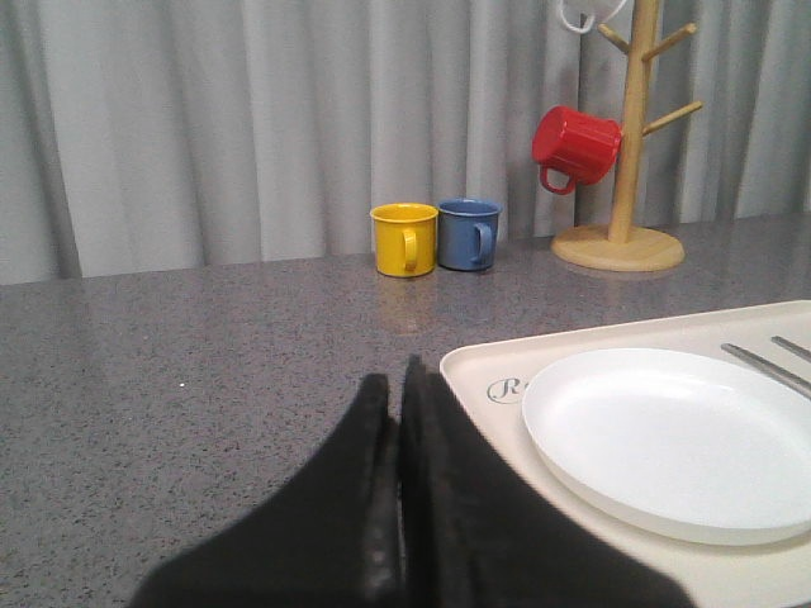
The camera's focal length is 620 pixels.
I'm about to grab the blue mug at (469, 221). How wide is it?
Approx. 67 millimetres
